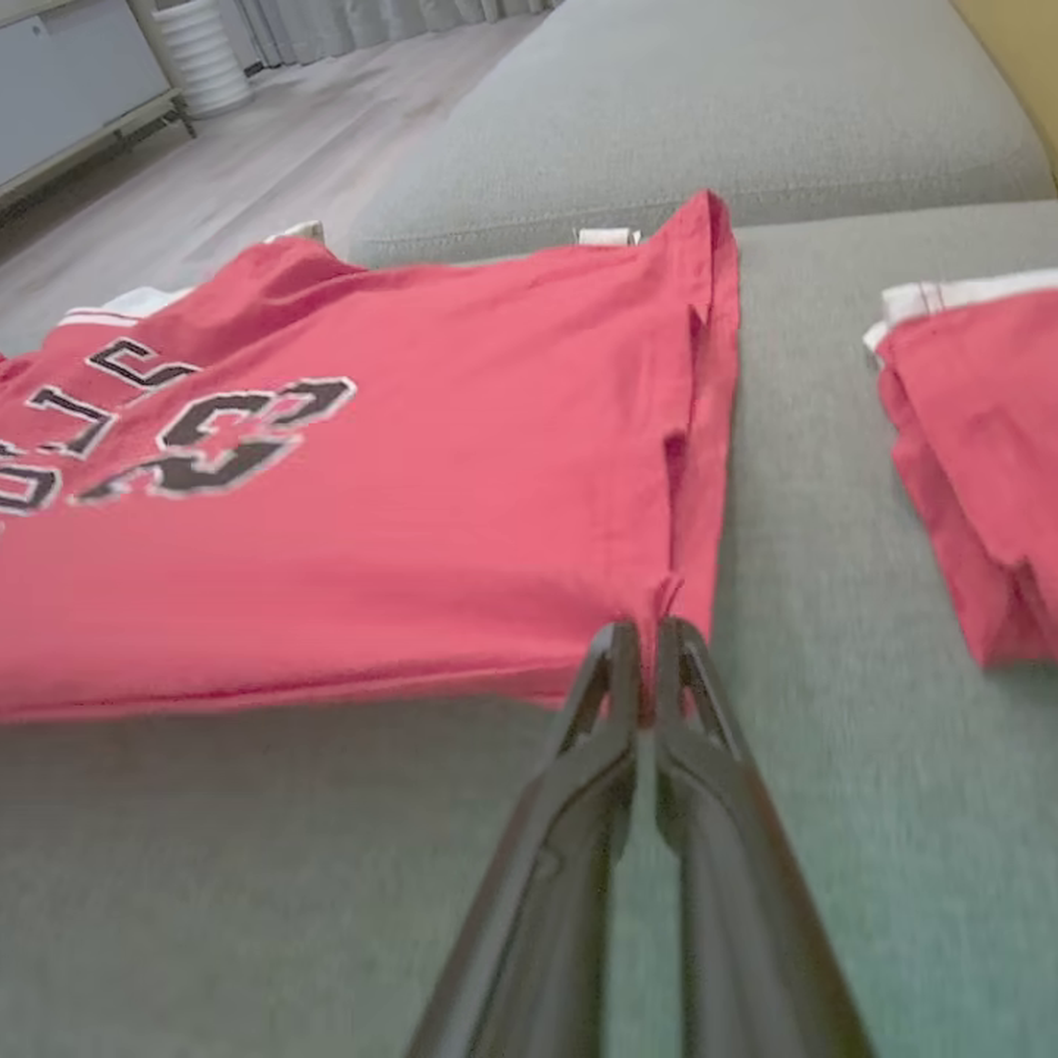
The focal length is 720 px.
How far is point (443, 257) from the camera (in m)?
0.548
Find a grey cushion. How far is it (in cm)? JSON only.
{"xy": [830, 108], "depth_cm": 51.7}
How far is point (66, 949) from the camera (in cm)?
16.7
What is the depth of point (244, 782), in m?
0.185
